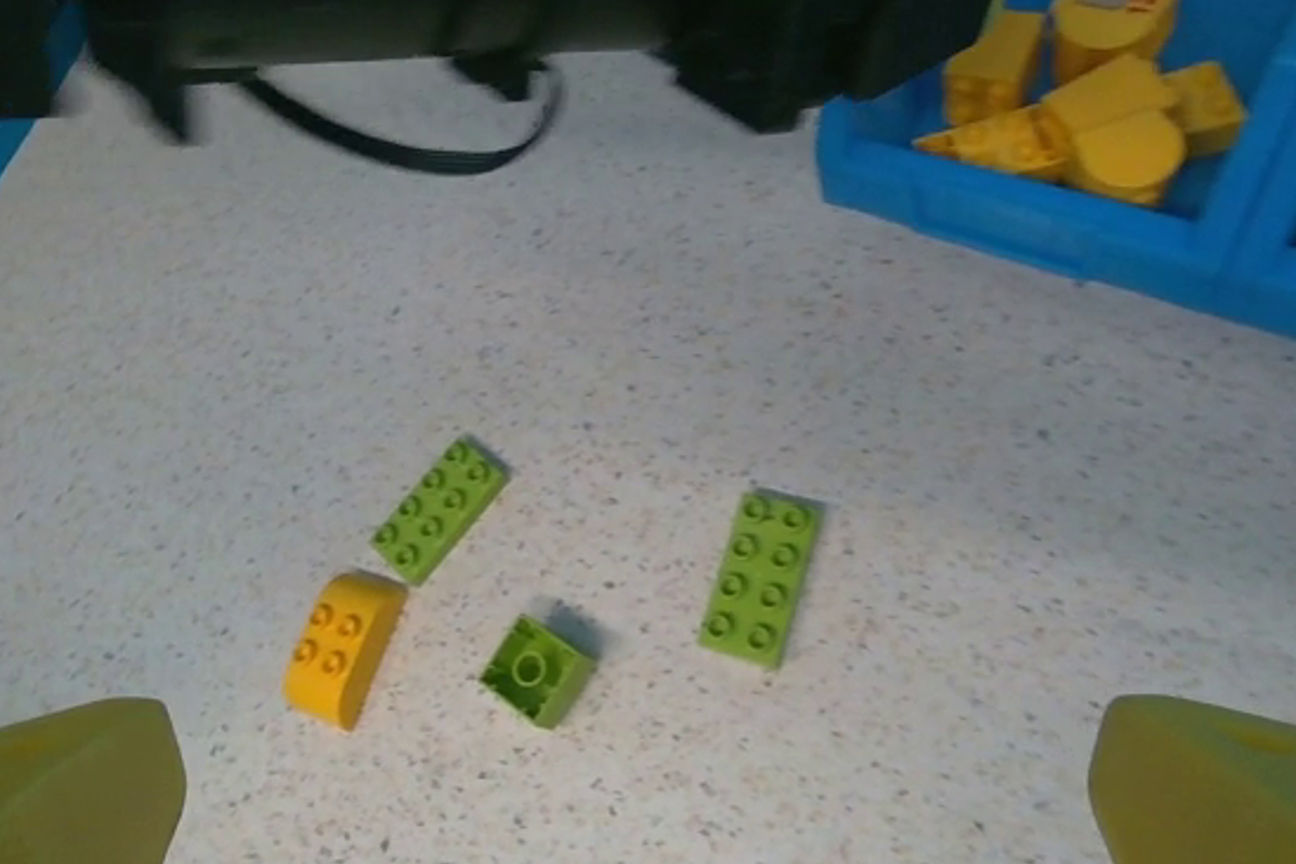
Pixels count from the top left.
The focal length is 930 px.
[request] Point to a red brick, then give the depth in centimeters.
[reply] I don't see a red brick.
[request] Looking at the curved orange brick, how wide is it, in centimeters? Roughly is fine.
[reply] around 4 centimeters
